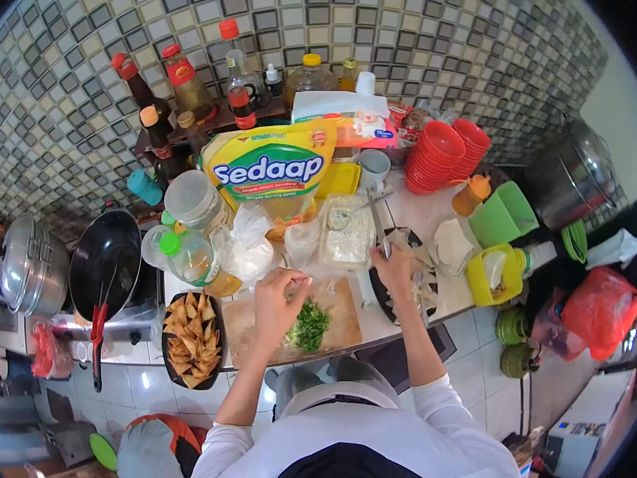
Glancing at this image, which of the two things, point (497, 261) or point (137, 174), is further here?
point (497, 261)

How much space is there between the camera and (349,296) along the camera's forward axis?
45.2 centimetres

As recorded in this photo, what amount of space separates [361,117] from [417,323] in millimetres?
365

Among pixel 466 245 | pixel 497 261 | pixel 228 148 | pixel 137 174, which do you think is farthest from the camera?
pixel 466 245

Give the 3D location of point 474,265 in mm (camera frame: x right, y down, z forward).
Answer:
(363, 59, 481)

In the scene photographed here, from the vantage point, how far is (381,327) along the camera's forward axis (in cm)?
49.4

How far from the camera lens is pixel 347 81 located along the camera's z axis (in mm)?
462

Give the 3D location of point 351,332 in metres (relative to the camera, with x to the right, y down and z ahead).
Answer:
(0.063, 0.171, 0.429)

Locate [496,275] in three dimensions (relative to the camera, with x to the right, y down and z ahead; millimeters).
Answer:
(406, 78, 442)

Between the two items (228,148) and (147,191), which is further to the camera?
(147,191)

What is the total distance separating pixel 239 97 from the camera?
0.33 meters

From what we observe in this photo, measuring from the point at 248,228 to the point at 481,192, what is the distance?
535mm

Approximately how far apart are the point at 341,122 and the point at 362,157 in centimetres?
21.1

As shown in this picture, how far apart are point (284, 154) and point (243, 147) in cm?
6.1

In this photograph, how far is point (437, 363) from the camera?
0.34 m

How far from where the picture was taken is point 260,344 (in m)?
0.33

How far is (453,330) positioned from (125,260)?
1.68m

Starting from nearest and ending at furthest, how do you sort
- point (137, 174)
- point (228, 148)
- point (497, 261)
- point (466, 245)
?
point (228, 148) < point (137, 174) < point (497, 261) < point (466, 245)

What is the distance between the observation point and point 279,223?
0.47 metres

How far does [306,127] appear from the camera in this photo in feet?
1.03

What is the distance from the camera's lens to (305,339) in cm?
41.0

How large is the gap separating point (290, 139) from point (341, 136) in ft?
0.36
